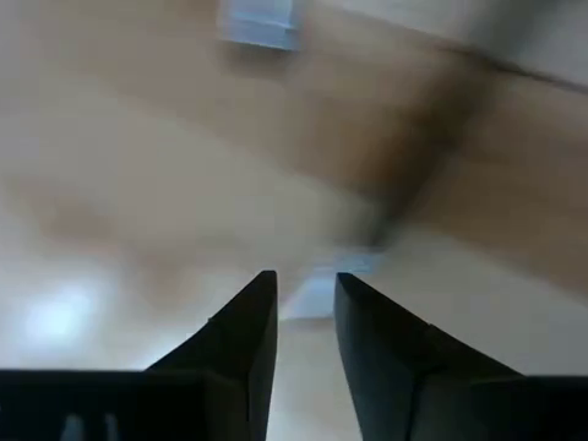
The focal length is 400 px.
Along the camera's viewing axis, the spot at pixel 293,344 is 5.4 in out.
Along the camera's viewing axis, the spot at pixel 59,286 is 7.5 in out.
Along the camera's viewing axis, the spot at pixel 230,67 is 4.7 in out.
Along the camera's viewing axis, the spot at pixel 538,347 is 4.1 in out.
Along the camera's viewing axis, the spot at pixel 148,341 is 6.7 in out.
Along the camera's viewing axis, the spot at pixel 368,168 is 4.3 in out.
